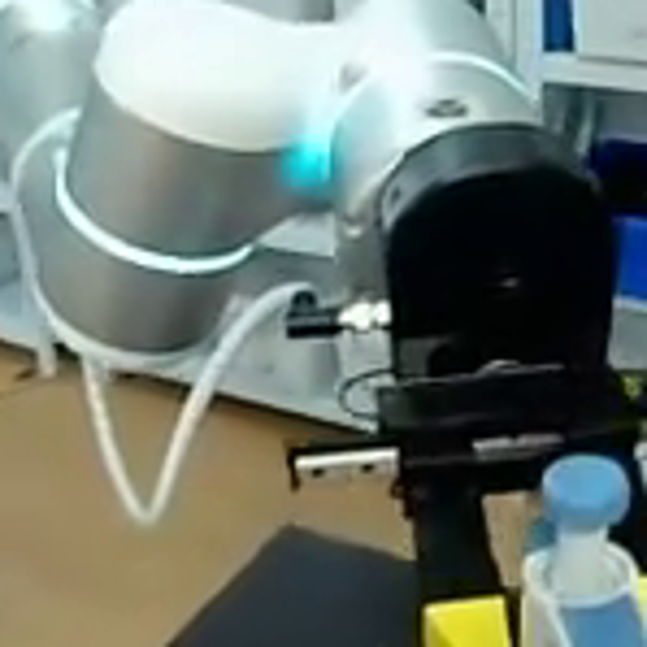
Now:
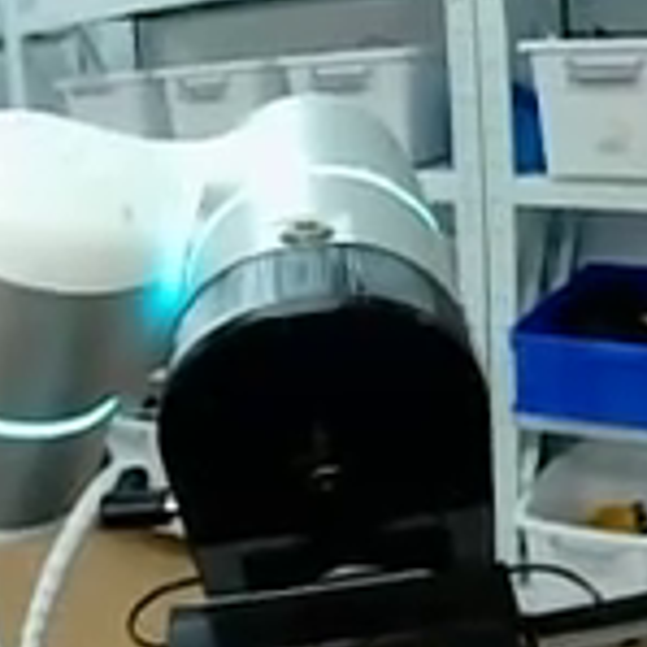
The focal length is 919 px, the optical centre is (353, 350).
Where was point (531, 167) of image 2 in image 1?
[560, 45]
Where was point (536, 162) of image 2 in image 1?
[564, 41]
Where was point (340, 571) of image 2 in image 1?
[497, 363]
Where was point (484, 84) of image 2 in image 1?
out of view
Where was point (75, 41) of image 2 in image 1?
out of view
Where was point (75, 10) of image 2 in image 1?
out of view
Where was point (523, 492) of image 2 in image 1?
hidden
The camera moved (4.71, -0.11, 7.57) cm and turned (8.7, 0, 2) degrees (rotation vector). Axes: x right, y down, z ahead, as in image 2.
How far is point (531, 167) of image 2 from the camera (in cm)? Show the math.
Match in image 1: (560, 45)
Lens distortion: too large to triangulate
Estimated depth ≈ 161.3 cm
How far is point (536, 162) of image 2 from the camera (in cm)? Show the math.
Match in image 1: (564, 41)
Lens distortion: too large to triangulate
Estimated depth ≈ 160.8 cm
